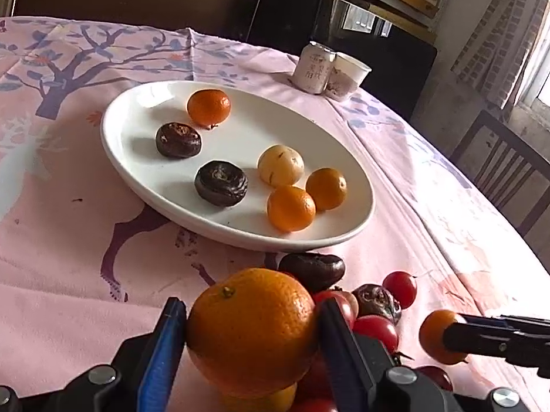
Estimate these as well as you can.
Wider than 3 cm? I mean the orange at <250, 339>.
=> yes
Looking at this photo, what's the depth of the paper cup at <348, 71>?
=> approximately 24.6 in
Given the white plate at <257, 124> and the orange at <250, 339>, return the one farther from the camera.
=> the white plate
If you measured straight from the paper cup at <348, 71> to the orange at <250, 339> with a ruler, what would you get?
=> approximately 25.0 in
